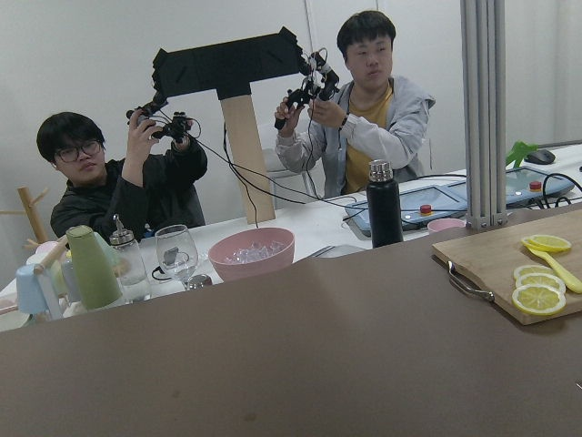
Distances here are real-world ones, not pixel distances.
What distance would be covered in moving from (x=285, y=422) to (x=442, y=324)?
0.242 m

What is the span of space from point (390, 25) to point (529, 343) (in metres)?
1.225

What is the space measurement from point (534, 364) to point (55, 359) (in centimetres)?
64.3

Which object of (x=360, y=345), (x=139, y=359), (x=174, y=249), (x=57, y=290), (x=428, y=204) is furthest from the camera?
(x=428, y=204)

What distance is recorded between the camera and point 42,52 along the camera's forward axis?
7.430 ft

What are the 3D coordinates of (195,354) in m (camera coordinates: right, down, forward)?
(-0.132, 0.183, 0.581)

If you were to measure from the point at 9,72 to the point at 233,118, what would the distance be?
1744mm

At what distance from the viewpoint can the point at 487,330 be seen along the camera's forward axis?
0.524 meters

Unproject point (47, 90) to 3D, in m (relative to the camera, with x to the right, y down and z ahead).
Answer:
(-1.347, -0.720, 2.328)

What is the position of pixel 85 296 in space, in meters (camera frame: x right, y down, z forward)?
(-0.390, 0.142, 0.799)

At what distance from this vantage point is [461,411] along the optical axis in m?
0.417

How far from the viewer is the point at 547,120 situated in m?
2.556

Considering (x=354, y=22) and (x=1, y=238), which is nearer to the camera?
(x=354, y=22)

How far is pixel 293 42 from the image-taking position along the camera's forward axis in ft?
4.025

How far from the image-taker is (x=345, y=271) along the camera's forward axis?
732 mm

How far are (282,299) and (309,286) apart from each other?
55mm

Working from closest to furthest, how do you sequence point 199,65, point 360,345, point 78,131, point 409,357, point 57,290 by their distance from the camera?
point 409,357 < point 360,345 < point 57,290 < point 199,65 < point 78,131

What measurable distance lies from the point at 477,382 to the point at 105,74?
248.2 cm

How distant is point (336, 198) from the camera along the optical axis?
4.845 ft

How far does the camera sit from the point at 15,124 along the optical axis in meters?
2.347

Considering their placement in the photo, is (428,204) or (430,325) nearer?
(430,325)

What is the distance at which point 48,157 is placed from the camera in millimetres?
1377

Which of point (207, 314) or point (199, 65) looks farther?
point (199, 65)
